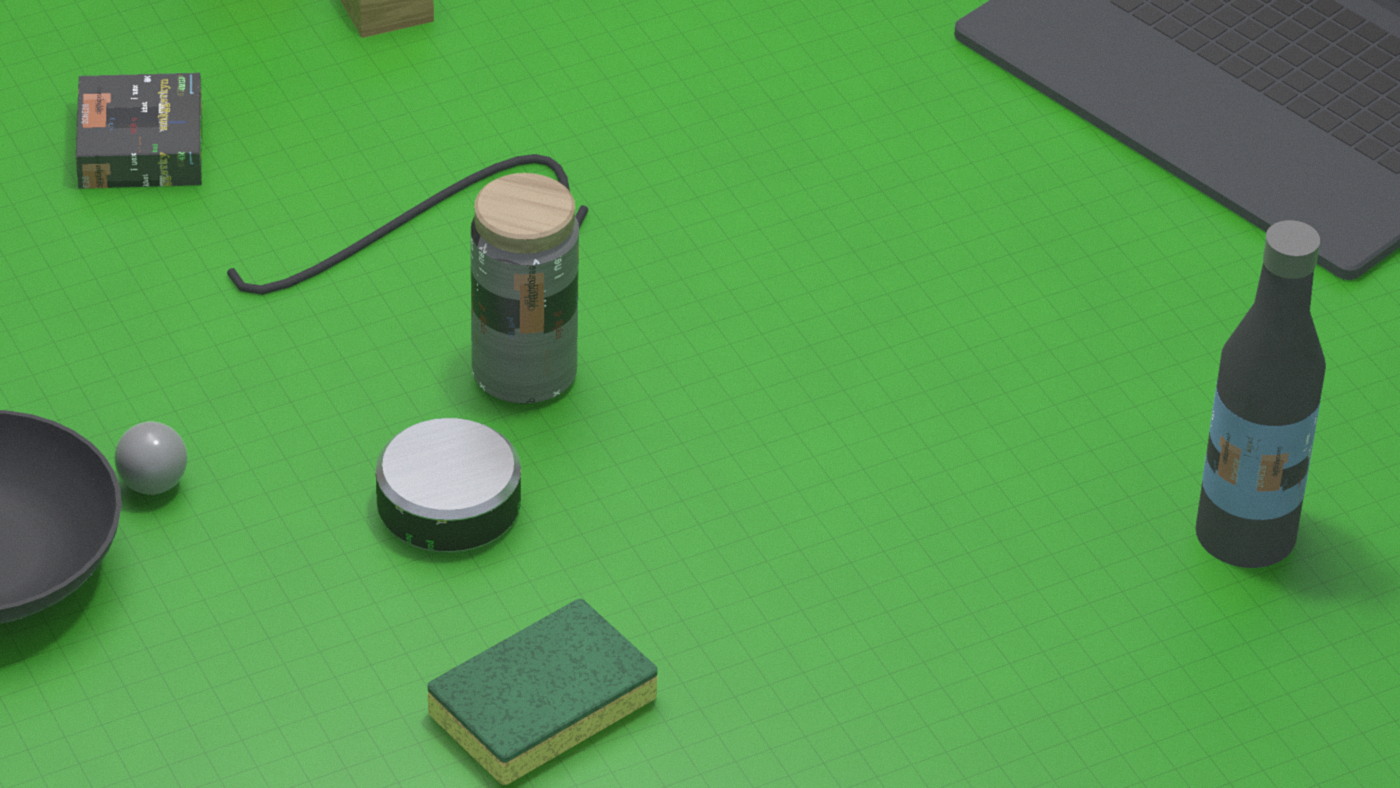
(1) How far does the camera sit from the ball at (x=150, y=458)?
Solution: Around 258 centimeters
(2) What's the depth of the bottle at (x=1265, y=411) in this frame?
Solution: Around 251 centimeters
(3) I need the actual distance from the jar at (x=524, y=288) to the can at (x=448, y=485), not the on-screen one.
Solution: Around 13 centimeters
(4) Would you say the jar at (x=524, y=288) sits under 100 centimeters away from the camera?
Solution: No
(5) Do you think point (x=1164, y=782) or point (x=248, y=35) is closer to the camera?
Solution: Point (x=1164, y=782)
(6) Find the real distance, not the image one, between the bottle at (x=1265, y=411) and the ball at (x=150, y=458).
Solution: Around 65 centimeters
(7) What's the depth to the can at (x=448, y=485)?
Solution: Around 257 centimeters
